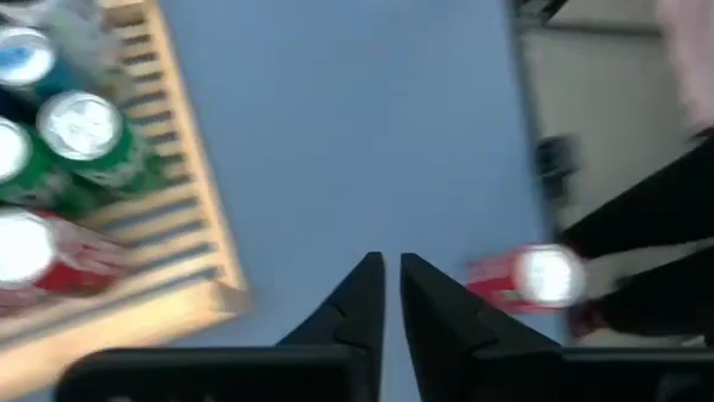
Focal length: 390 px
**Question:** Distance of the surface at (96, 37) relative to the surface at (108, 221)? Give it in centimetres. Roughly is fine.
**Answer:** ~18 cm

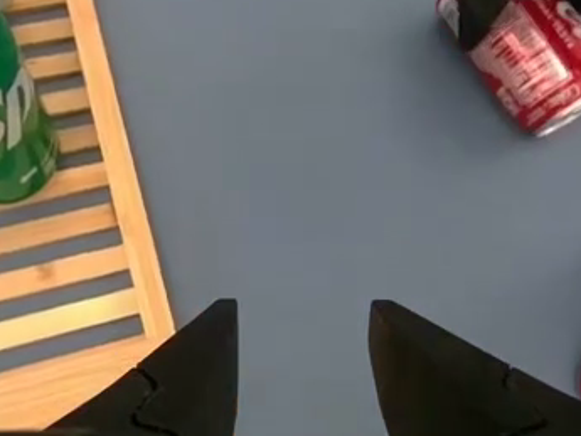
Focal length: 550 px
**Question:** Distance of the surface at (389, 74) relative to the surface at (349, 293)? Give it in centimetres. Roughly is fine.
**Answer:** ~16 cm

